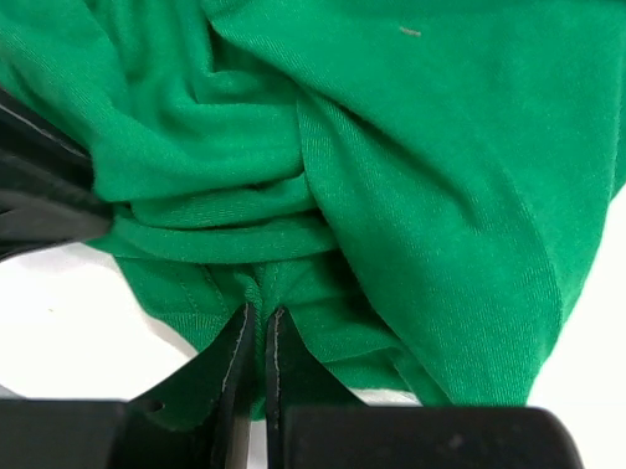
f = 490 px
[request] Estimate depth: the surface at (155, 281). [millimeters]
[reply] 152
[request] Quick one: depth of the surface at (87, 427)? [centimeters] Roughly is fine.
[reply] 3
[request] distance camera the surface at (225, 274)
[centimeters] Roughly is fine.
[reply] 14
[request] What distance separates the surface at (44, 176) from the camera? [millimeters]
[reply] 119
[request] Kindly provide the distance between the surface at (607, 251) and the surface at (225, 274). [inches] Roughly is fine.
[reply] 5
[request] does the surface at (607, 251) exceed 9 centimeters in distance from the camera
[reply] Yes.
